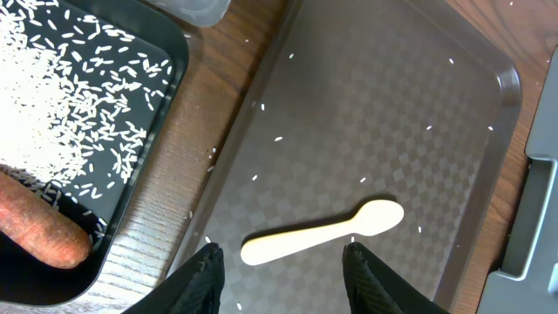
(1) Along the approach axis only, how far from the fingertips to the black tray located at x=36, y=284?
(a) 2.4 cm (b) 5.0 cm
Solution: b
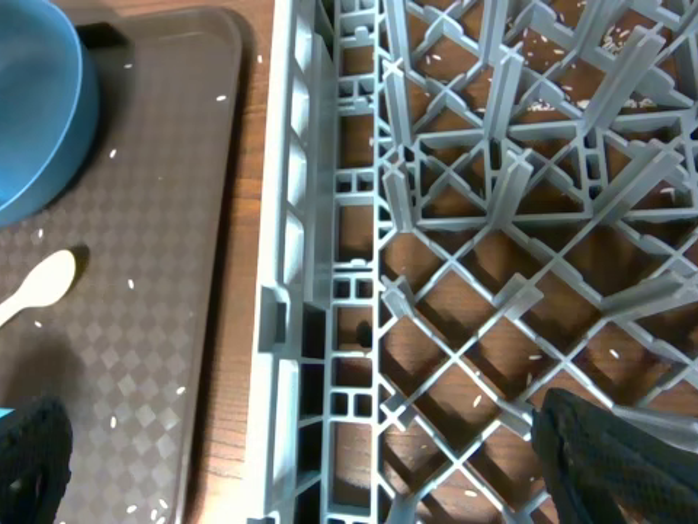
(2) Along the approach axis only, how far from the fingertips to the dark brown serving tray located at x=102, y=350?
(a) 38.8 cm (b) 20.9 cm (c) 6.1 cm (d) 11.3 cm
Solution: b
